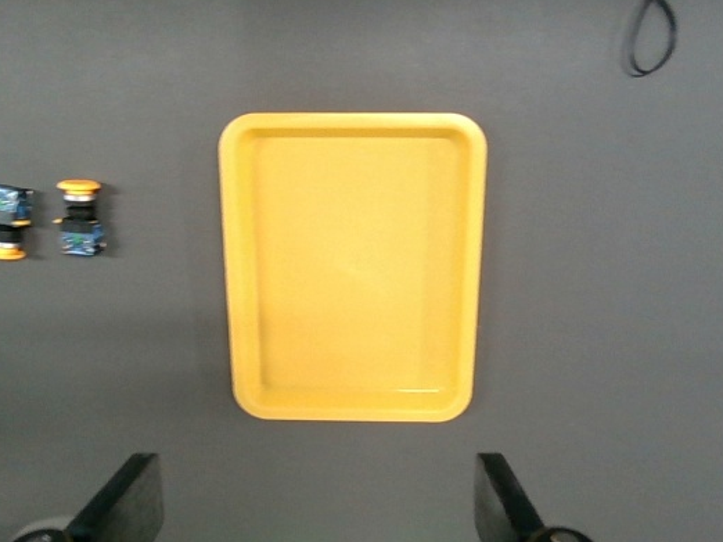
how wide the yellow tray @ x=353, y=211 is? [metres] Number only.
0.265
